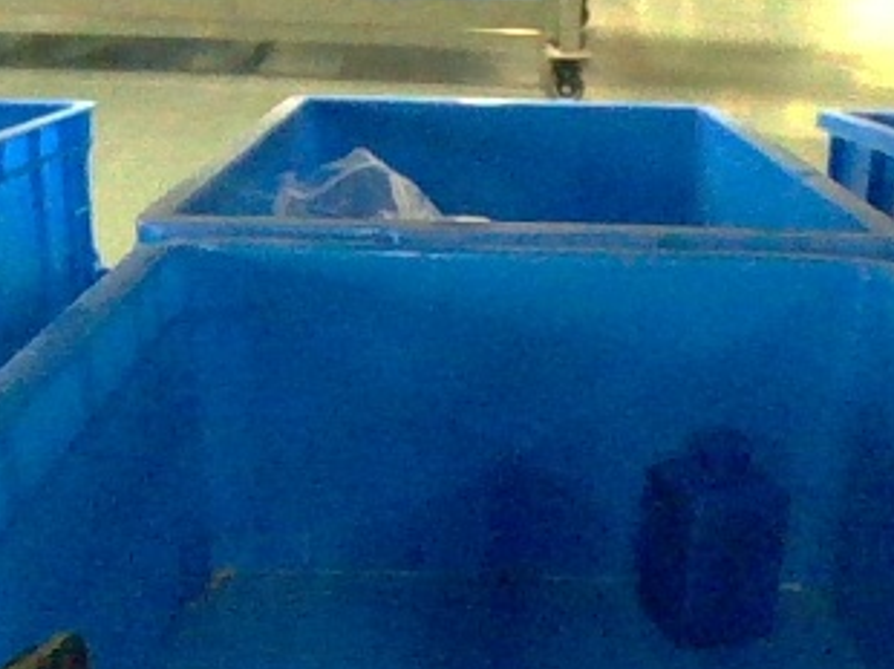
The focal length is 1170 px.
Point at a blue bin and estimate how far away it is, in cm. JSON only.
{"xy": [658, 162], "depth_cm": 94.2}
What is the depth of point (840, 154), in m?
0.890
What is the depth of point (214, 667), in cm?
47.7
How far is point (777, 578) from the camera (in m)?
0.486
